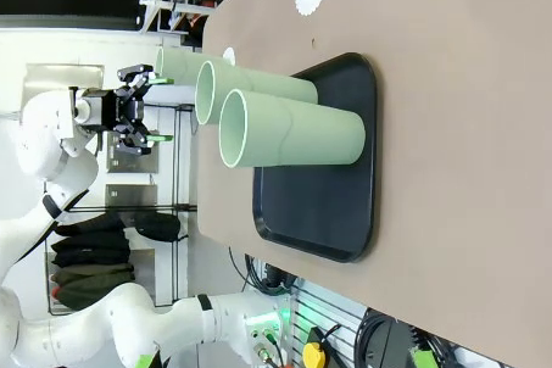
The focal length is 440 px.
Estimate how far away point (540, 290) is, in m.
0.310
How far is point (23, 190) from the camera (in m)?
3.818
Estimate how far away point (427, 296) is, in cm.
43.1
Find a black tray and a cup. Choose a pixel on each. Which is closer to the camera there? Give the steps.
Black tray: pixel (311, 208), depth ≈ 63.8 cm
Cup: pixel (267, 130), depth ≈ 44.8 cm
Compare the depths: 44.8 < 63.8
Closer: cup
